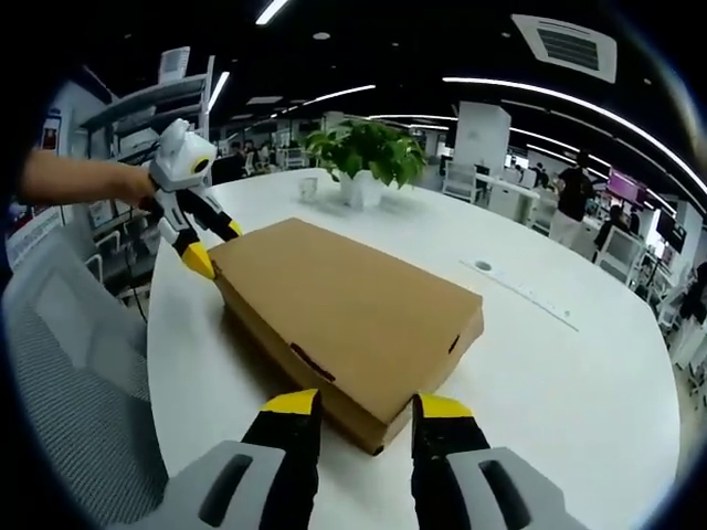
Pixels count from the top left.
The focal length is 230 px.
1. What is the depth value of pixel (420,382)?
roughly 11.8 cm
2. Could you estimate how far pixel (453,437) is from the camera?
roughly 6.7 cm
3. What's the camera depth reading for pixel (488,158)?
roughly 418.1 cm
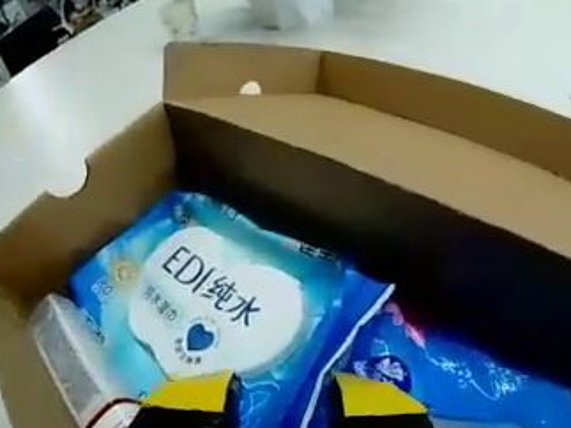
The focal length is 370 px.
4. What is the depth value of pixel (349,354)?
roughly 12.7 cm
5. Could you estimate how far pixel (460,46) is from the camera?
roughly 37.9 cm
6. What's the camera depth reading for pixel (59,411)?
roughly 12.4 cm
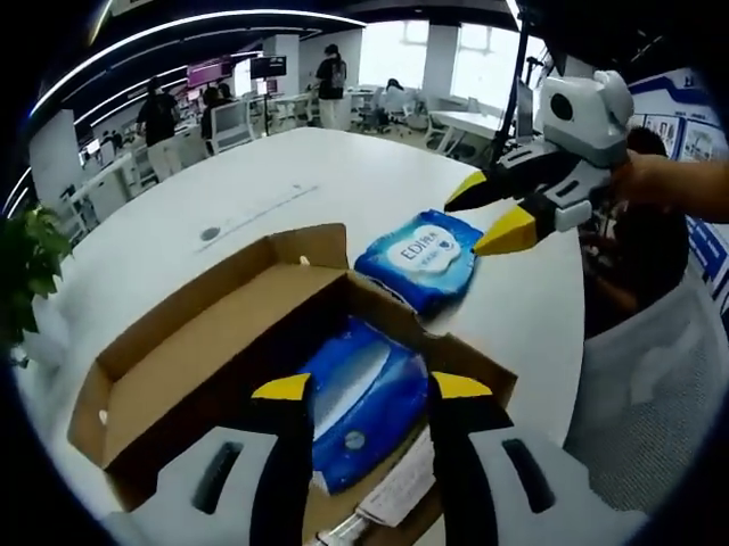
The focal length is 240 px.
7. What is the depth value of pixel (483,93)?
roughly 331.2 cm
8. Could you estimate how far pixel (368,114) is from the camera?
roughly 390.7 cm
9. What's the camera depth reading for pixel (312,118)?
roughly 324.7 cm
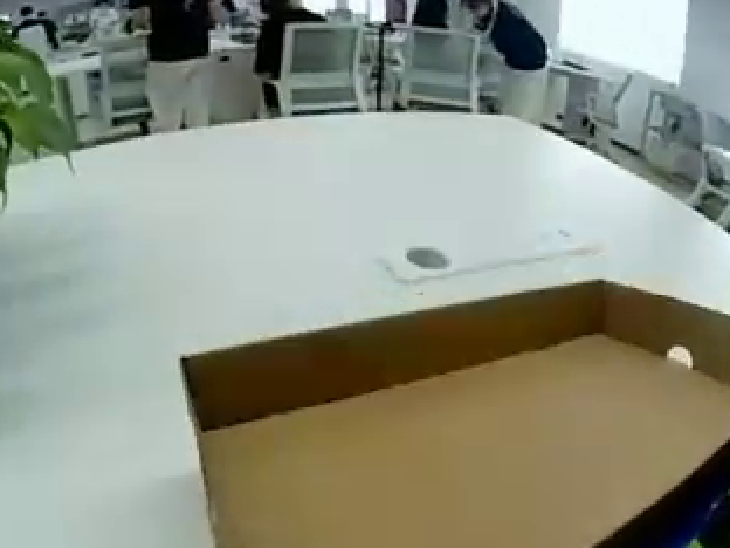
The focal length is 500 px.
10. What is the depth value of pixel (405,240)?
roughly 50.4 cm
11. Could you estimate how far pixel (293,209) is from the camera?
roughly 54.8 cm
12. What's the camera depth reading for pixel (485,532)?
roughly 15.2 cm
